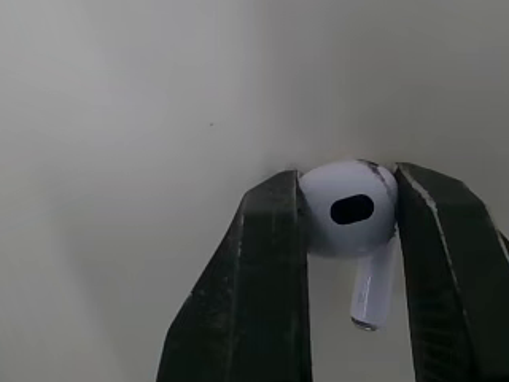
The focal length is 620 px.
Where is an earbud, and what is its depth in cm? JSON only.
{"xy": [349, 194], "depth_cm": 9.4}
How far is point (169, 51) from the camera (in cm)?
9.2
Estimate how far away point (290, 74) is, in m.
0.095
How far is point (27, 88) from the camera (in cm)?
9.6
